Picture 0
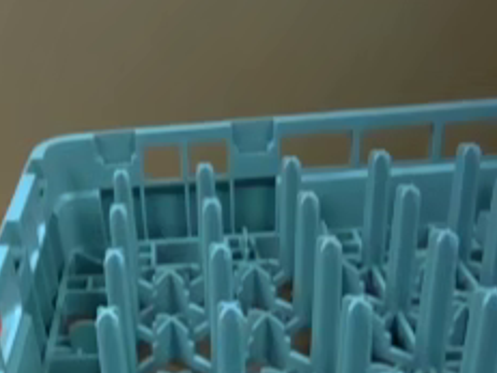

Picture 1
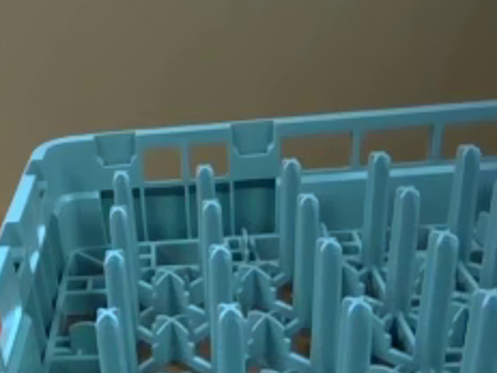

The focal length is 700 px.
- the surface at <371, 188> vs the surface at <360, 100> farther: The surface at <360, 100>
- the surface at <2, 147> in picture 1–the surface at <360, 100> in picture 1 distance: 30.8cm
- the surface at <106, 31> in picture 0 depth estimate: 57.2cm
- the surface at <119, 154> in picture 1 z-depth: 47.2cm
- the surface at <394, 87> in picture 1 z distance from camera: 61.4cm
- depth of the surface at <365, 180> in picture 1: 48.3cm
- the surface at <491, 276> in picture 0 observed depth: 43.2cm
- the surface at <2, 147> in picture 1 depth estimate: 59.9cm
